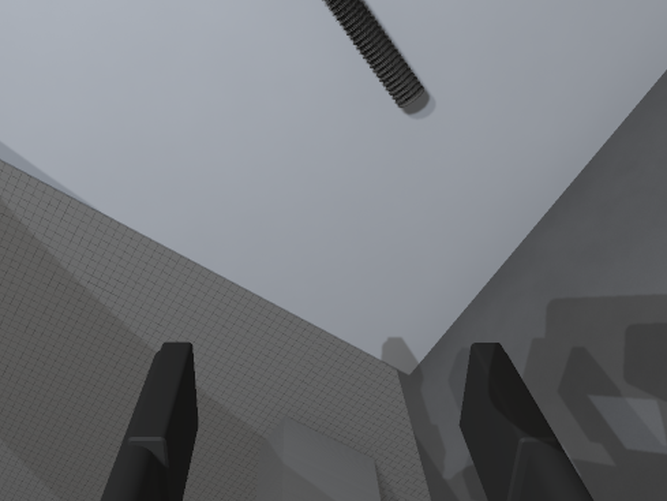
Which one is closer to the lens, the bolt at <349, 10> or the point at <191, 474>, in this image?
(a) the bolt at <349, 10>
(b) the point at <191, 474>
a
Which one is closer to the lens, the point at <38, 453> or the point at <37, 144>, in this image?
(a) the point at <38, 453>
(b) the point at <37, 144>
b
depth of the point at <569, 220>
(a) 0.532 meters
(b) 0.375 meters
(c) 1.073 meters
(d) 0.756 meters
b
For this image, determine the depth of the point at <569, 10>.
(a) 0.716 meters
(b) 0.343 meters
b
So is the point at <569, 56> further from the camera than 0.46 meters, would you say?
(a) No
(b) Yes
a
Is the separation between the point at <651, 107> and the camera under 0.15 meters?
(a) No
(b) Yes
a
Please determine how far apart the point at <191, 474> and the bolt at <349, 10> are.
(a) 0.698 meters
(b) 1.000 meters
(c) 1.435 meters
c
distance from the point at <38, 453> to the point at <569, 56>?
(a) 0.193 meters
(b) 0.775 meters
(c) 1.554 meters
(d) 0.387 meters
c
